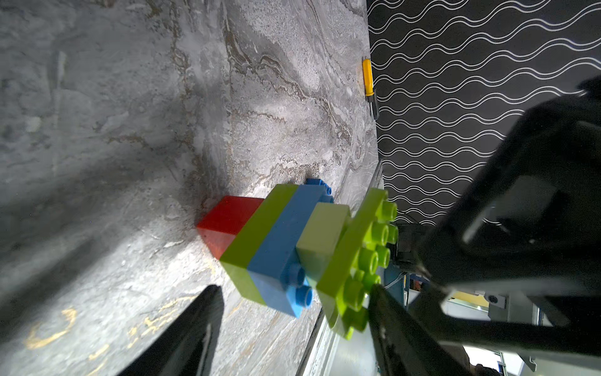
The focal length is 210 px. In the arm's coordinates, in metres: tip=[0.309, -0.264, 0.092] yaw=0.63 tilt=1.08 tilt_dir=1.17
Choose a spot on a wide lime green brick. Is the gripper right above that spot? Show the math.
Wide lime green brick: pixel (354, 260)
Spot straight below the gripper: (296, 296)
Error right in the picture ≈ 0.003 m
Error up in the picture ≈ 0.020 m
Picture right, in the arm's axes = (cos(yaw), sin(yaw)) = (cos(0.63), sin(0.63)) = (0.808, 0.589)
Picture up, in the arm's axes = (-sin(yaw), cos(yaw)) = (-0.589, 0.808)
Move = error right × picture right + error up × picture up = 0.003 × (0.808, 0.589) + 0.020 × (-0.589, 0.808) = (-0.009, 0.018) m
Goal = tip + move = (0.309, -0.264) + (-0.009, 0.018) = (0.300, -0.246) m
Distance to move = √((-0.009)² + 0.018²) = 0.02012 m
Lined up (within 0.02 m)? 0.02012 ≥ 0.02, so no
